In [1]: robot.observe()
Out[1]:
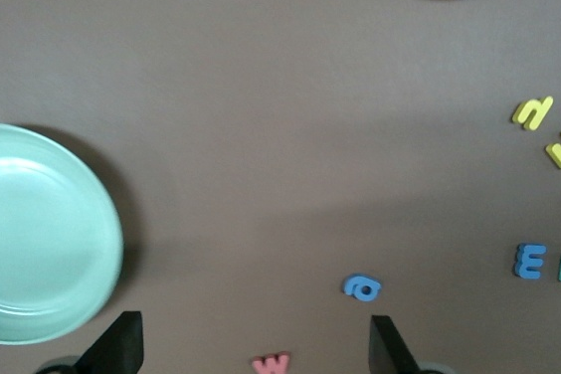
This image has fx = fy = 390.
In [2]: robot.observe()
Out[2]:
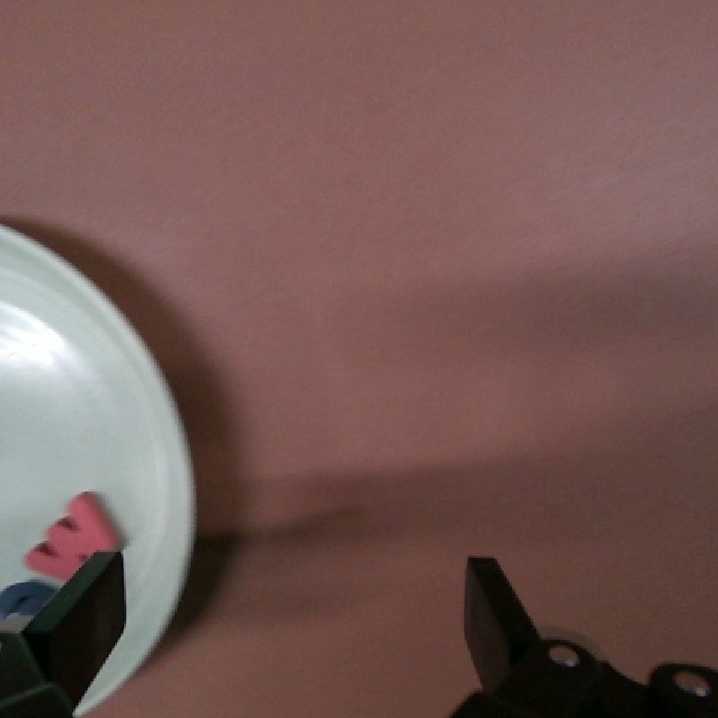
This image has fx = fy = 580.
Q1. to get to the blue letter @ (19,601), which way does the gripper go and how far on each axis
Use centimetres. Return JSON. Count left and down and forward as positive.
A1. {"left_cm": 11.3, "down_cm": 3.6, "forward_cm": 5.8}

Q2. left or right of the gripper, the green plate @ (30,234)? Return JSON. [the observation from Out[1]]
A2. {"value": "left"}

